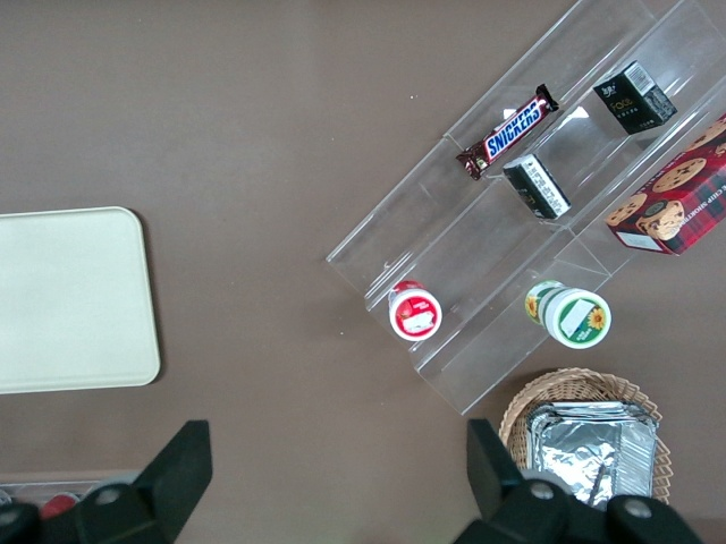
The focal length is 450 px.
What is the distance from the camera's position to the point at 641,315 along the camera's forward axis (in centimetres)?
62.4

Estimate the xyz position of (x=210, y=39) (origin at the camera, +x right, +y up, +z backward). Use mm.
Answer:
(-201, 290, -570)

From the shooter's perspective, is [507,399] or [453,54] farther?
[507,399]

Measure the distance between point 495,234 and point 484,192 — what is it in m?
0.058

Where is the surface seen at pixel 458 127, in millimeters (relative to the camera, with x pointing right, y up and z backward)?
(114, 182, -581)

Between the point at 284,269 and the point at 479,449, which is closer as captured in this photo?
the point at 479,449

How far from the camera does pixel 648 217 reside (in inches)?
16.30

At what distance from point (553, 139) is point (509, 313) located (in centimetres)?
22.9

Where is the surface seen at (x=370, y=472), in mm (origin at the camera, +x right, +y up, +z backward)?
(1, -296, -656)

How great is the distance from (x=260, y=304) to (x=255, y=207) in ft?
0.433

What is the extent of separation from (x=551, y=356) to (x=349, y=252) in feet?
1.059

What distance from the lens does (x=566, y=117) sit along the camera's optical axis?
540 mm

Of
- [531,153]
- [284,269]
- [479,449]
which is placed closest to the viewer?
[479,449]

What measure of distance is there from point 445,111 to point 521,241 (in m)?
0.200

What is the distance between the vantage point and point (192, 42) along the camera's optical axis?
571 millimetres

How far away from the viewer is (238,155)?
1.938 ft

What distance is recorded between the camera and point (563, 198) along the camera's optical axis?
1.418 feet

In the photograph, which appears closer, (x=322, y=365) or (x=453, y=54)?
(x=453, y=54)

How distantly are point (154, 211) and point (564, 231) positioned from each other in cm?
53.6

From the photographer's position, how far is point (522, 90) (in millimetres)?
572

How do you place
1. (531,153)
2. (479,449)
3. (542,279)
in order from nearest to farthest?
1. (479,449)
2. (531,153)
3. (542,279)

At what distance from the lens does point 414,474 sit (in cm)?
65.6

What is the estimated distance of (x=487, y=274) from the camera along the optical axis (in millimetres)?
616
